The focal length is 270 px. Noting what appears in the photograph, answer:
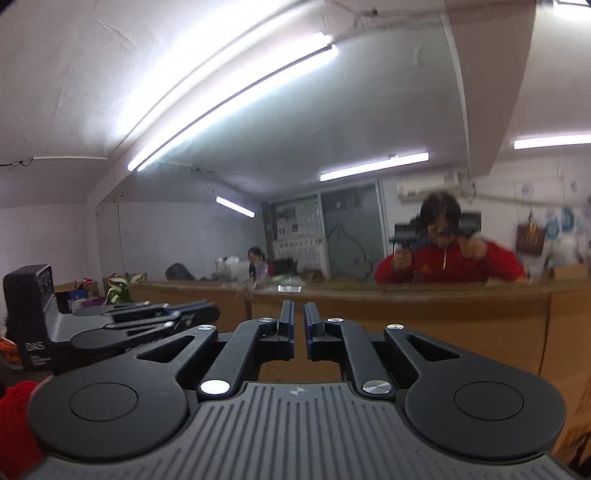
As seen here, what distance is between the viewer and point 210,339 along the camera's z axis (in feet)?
0.265

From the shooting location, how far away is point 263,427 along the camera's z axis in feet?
0.147

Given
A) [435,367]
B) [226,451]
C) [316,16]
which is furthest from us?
[316,16]

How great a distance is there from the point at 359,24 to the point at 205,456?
744mm

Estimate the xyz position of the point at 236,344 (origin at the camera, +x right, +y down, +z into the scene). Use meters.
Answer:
(-0.018, 0.029, 0.077)

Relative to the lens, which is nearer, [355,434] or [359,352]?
[355,434]

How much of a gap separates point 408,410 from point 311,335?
5.3 centimetres

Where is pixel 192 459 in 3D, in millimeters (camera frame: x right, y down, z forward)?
(-18, 37, 34)

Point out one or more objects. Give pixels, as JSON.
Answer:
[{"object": "red sleeve", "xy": [15, 425]}]

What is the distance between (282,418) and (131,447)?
3.1 centimetres

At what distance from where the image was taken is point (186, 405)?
4.8 centimetres

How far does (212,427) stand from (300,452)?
18 mm

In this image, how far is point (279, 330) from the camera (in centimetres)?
9.8

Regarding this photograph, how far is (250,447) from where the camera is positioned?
0.039m

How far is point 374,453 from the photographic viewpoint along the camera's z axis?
3.7 cm

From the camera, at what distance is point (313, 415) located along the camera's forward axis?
4.8cm

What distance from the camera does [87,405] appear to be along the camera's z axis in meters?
0.040

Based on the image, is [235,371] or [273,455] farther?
[235,371]
